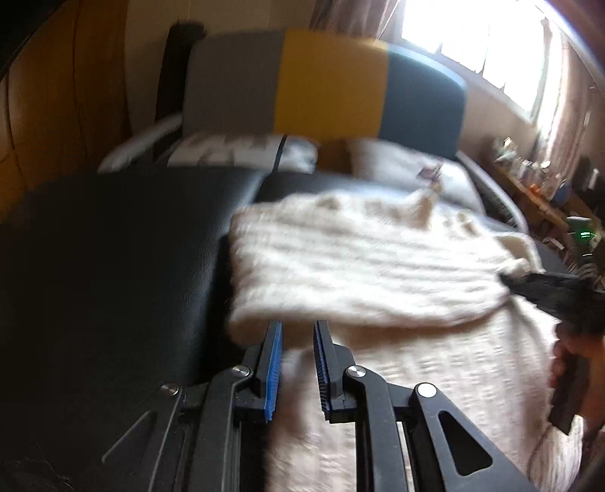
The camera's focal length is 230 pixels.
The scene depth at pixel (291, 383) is 0.121 metres.
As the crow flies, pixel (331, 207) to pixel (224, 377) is 0.205 metres.
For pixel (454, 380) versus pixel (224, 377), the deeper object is pixel (454, 380).
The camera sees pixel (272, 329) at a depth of 0.109 metres.
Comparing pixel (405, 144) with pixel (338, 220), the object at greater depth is pixel (405, 144).
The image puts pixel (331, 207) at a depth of 0.242 metres.
